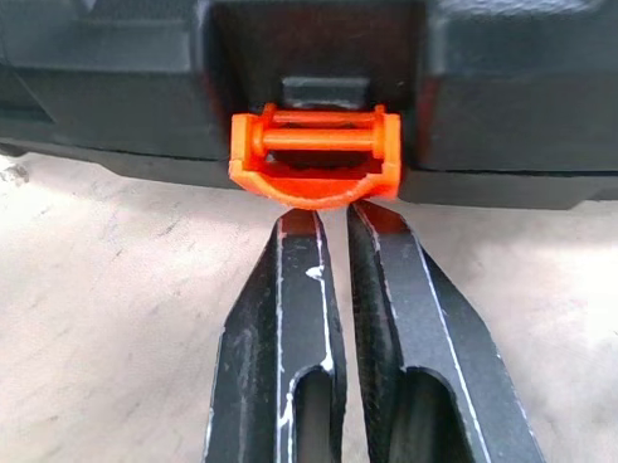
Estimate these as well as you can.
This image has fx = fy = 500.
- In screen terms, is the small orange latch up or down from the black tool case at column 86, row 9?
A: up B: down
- B
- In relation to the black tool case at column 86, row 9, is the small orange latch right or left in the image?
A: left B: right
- B
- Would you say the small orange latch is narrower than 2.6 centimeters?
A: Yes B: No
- A
